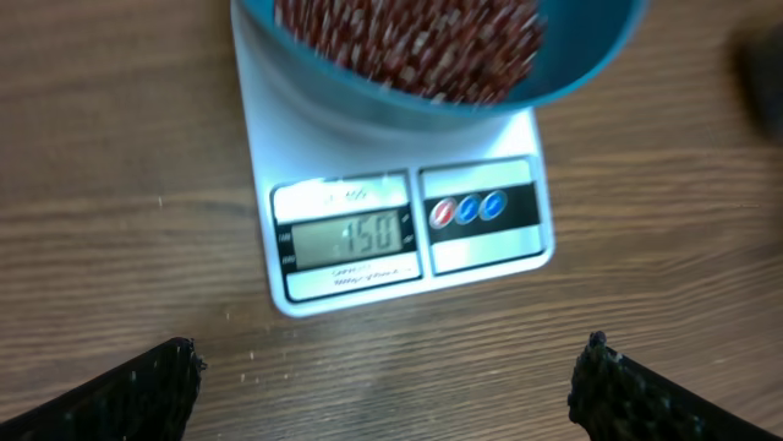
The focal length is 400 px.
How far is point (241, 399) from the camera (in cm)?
18.9
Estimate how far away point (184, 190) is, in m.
0.197
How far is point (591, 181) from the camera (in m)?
0.251
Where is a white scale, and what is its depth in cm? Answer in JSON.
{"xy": [406, 213], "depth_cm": 20.1}
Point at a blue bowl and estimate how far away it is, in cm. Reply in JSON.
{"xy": [591, 25], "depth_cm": 16.3}
